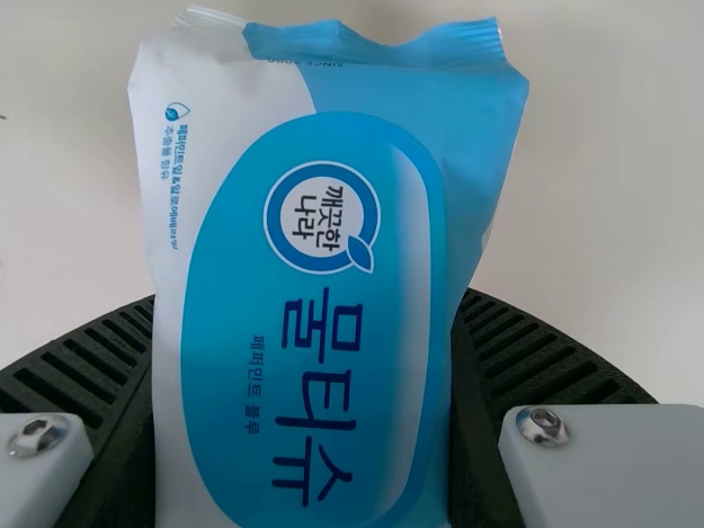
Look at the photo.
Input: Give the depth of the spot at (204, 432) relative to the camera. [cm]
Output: 7 cm
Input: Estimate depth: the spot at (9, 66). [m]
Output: 0.17 m
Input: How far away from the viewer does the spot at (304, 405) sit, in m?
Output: 0.07 m
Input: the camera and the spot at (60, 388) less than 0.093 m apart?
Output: yes
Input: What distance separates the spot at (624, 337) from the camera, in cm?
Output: 19 cm
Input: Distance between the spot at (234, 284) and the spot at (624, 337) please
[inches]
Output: 7 in
